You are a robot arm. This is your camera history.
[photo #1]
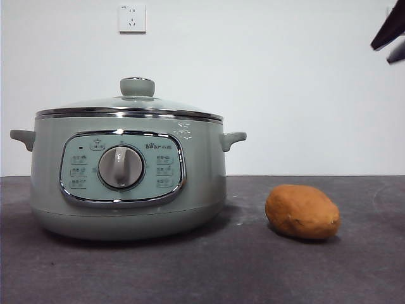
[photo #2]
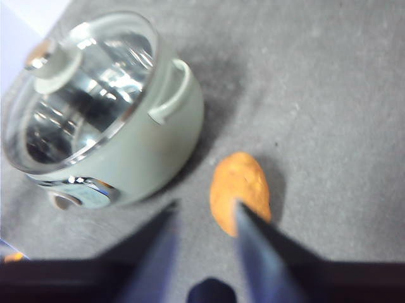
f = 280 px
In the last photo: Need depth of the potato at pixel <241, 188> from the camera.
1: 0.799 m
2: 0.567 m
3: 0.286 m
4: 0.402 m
3
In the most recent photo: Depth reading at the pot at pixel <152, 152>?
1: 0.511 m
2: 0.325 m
2
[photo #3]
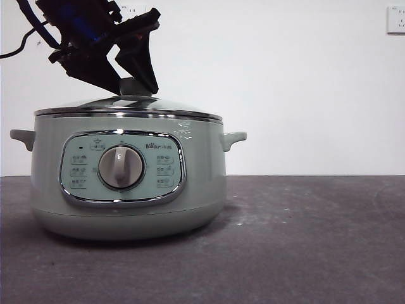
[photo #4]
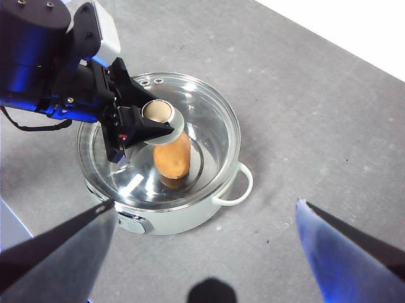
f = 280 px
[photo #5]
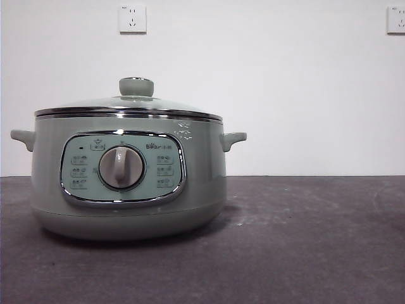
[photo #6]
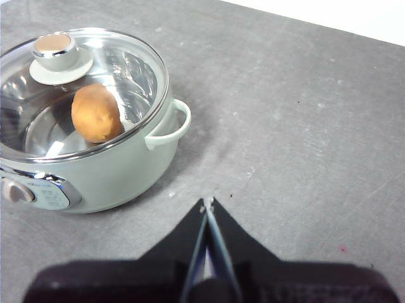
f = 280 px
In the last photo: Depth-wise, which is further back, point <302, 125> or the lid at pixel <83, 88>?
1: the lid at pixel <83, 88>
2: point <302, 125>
2
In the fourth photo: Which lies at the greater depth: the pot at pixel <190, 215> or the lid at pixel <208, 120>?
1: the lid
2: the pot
1
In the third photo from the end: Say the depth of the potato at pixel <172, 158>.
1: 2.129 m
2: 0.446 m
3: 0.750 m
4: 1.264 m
2
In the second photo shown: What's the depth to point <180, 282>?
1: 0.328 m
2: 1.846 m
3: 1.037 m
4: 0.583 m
1
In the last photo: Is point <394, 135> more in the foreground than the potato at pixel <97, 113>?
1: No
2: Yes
1
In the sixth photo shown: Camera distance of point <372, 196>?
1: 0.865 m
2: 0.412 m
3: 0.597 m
2
